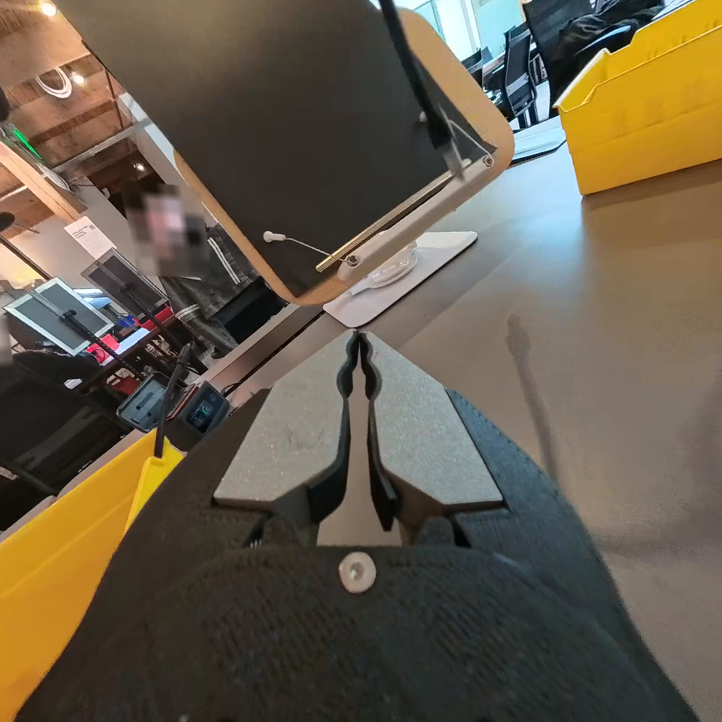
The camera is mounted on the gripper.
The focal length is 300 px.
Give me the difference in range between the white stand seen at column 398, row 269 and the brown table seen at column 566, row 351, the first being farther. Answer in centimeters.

23.6 centimetres.

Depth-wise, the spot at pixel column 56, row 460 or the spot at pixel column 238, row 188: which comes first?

The spot at pixel column 238, row 188.

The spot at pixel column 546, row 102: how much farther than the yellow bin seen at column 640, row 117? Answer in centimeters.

317.2 centimetres.

